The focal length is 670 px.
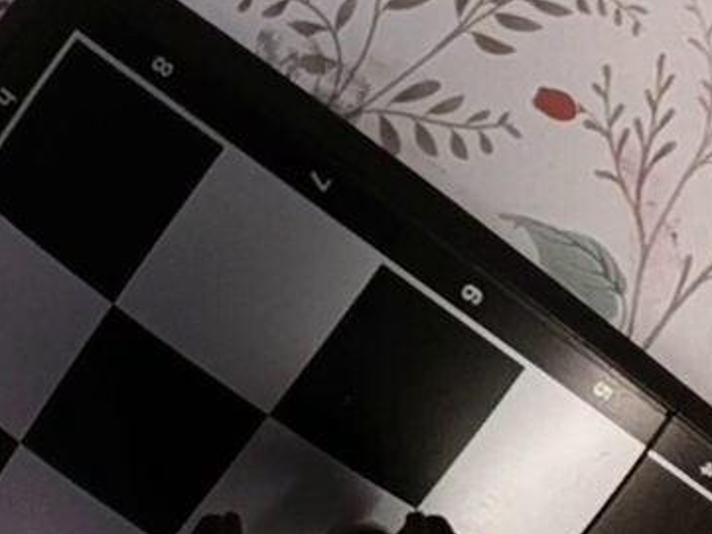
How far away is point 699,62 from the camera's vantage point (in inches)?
5.05

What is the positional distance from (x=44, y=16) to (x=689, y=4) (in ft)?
0.426

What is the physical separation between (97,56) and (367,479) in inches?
3.33

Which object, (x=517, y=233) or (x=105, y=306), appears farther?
(x=517, y=233)

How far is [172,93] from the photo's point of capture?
10.3 cm

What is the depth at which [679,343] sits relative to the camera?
134 millimetres

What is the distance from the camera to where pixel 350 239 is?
108 mm

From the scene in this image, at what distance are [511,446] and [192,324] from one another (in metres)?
0.059

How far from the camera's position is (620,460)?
0.118 metres

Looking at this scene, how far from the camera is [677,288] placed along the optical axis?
0.133 meters

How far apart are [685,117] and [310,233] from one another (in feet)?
0.277

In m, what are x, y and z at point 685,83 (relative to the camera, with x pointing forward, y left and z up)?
(0.128, -0.071, 0.038)

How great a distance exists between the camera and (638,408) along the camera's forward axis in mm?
117

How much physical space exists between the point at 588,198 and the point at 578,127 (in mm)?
14

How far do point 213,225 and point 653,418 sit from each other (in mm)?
88

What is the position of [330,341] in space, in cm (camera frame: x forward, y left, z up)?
(10.9, 0.4, -1.2)

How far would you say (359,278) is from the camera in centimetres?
10.9

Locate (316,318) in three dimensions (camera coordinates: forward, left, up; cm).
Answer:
(10.9, 0.6, -0.8)

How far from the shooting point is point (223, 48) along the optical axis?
0.104 metres

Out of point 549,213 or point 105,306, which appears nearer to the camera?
point 105,306

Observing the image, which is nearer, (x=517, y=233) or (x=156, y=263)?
(x=156, y=263)
